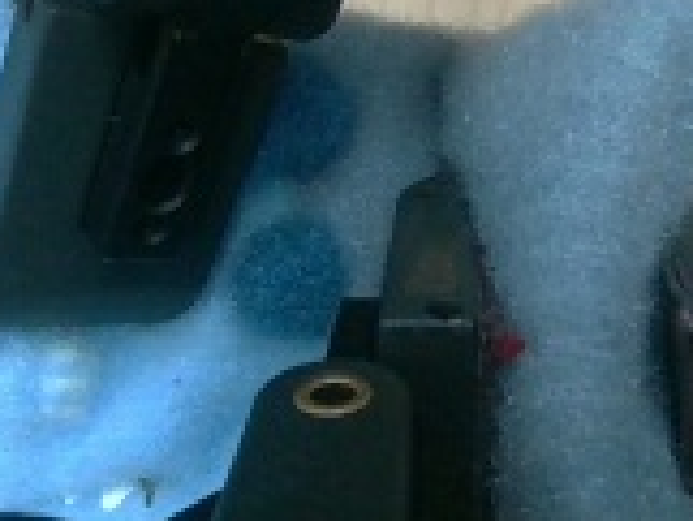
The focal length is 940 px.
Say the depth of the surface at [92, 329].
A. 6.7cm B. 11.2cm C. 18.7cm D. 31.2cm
B

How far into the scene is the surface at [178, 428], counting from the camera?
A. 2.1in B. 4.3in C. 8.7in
B

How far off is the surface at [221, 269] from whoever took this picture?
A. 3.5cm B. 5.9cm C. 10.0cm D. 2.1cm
C

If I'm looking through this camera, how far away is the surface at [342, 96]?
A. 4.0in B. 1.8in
A

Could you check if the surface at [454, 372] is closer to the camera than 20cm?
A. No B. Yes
B

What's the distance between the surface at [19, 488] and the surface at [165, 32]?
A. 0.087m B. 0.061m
B

